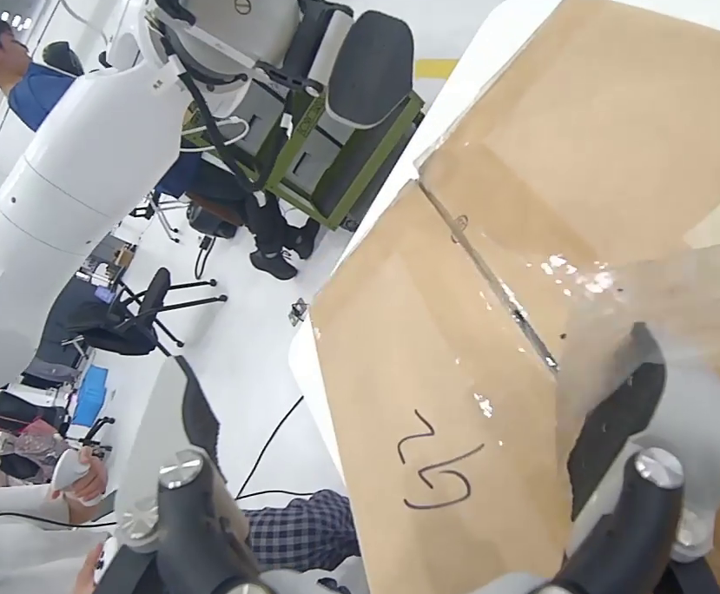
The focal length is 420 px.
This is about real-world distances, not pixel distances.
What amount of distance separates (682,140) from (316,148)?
173.8 cm

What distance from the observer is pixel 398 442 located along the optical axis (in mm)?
185

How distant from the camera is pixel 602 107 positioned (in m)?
0.161

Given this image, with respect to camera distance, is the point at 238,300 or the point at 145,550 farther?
the point at 238,300

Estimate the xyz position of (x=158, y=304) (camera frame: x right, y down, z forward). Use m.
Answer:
(-1.242, 0.048, 2.696)

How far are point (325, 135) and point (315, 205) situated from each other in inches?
10.91

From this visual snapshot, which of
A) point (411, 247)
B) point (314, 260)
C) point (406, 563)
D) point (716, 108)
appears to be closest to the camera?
point (716, 108)

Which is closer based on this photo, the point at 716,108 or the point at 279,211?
the point at 716,108

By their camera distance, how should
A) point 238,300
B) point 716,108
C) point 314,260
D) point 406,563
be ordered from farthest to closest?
point 238,300
point 314,260
point 406,563
point 716,108

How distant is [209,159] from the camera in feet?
5.527

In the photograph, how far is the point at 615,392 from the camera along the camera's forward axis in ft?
0.284

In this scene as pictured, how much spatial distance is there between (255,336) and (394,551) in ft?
7.243

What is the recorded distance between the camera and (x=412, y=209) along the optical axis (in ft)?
0.792

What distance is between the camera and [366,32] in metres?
0.229

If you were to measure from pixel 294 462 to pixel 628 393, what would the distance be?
1723 millimetres

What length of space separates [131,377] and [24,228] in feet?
12.787

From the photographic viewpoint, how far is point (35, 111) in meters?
1.460

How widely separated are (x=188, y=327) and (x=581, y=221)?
325.1 centimetres

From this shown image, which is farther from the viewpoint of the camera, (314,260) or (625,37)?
(314,260)

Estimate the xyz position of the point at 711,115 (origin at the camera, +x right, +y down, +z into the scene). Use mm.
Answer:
(117, -63, 123)

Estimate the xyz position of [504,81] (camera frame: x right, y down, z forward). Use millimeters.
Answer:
(74, -114, 215)

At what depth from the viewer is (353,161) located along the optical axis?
1724 millimetres

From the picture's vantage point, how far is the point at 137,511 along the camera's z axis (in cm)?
8.3
